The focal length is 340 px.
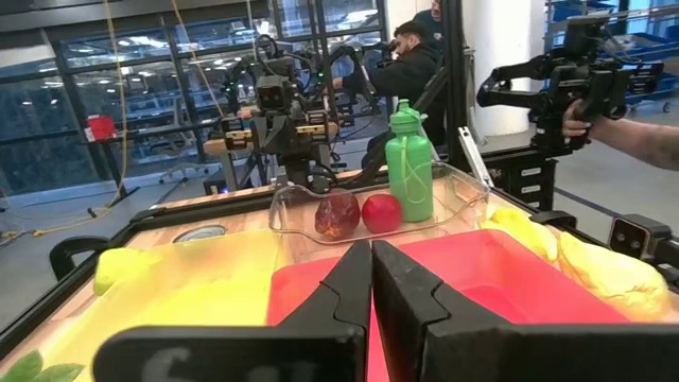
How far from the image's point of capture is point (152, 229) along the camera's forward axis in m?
0.731

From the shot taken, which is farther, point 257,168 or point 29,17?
point 29,17

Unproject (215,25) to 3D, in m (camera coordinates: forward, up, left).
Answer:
(4.100, 2.023, 1.512)

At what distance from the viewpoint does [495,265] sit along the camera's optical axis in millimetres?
373

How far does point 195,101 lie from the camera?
427.8 centimetres

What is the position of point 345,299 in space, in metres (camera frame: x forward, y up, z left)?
(0.067, -0.021, -0.001)

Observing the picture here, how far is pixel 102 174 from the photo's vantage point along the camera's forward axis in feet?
14.515

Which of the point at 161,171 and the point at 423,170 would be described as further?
the point at 161,171

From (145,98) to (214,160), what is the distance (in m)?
1.113

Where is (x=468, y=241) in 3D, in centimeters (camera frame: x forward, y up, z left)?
(37.3, -5.1, -13.8)

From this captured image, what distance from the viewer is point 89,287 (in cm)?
52.9

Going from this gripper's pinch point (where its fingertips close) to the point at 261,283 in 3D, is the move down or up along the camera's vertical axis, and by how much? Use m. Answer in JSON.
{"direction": "down", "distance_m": 0.103}

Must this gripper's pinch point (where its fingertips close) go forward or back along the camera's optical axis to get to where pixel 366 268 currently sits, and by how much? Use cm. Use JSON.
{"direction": "back", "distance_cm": 2.7}

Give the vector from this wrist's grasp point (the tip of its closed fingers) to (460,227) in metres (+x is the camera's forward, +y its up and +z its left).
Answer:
(0.299, -0.020, -0.132)

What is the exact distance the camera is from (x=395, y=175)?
0.560 meters

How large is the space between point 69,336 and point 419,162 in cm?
47.0

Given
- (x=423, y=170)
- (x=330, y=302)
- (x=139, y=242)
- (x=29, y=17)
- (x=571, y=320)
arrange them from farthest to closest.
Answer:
(x=29, y=17) > (x=139, y=242) > (x=423, y=170) > (x=571, y=320) > (x=330, y=302)

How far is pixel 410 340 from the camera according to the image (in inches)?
2.64

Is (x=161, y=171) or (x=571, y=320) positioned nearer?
(x=571, y=320)

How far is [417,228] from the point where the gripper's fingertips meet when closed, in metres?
0.448

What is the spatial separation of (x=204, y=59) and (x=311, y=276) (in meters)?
4.502

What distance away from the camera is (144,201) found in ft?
12.613

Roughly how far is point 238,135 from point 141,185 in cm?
445.5

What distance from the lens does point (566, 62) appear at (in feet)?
2.366

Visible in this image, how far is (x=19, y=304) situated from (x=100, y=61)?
3088 mm

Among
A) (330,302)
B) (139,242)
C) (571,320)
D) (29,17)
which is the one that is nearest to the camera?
(330,302)

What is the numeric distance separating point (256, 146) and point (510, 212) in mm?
395
